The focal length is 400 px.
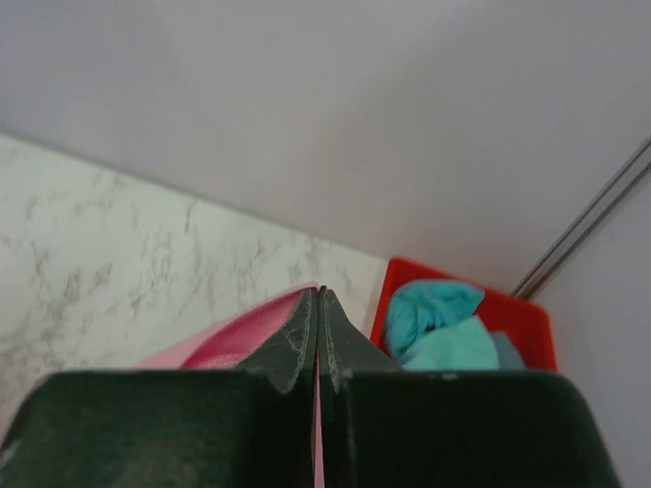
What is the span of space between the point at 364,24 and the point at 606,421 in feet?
1.970

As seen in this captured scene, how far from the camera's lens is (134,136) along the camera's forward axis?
77.2cm

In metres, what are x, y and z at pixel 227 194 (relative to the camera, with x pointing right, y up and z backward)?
(-0.196, 0.102, -0.810)

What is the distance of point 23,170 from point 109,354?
0.478 metres

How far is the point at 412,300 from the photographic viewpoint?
66.9 cm

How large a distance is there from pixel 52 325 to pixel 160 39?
1.550ft

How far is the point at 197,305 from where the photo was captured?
25.81 inches

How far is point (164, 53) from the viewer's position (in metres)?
0.644

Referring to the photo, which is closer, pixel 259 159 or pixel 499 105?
pixel 499 105

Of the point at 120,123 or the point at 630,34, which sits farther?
the point at 120,123

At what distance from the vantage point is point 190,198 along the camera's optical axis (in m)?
0.828

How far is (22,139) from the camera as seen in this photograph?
0.851 metres

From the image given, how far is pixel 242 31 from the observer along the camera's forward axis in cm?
58.9

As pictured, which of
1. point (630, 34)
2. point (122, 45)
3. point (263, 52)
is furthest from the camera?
point (122, 45)

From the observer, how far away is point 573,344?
23.38 inches

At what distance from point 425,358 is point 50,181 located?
0.778 m

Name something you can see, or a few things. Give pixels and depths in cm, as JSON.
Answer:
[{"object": "red crate", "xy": [529, 320], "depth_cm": 69.8}]

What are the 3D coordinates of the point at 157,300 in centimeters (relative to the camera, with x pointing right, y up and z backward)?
(-27.2, -9.1, -64.7)
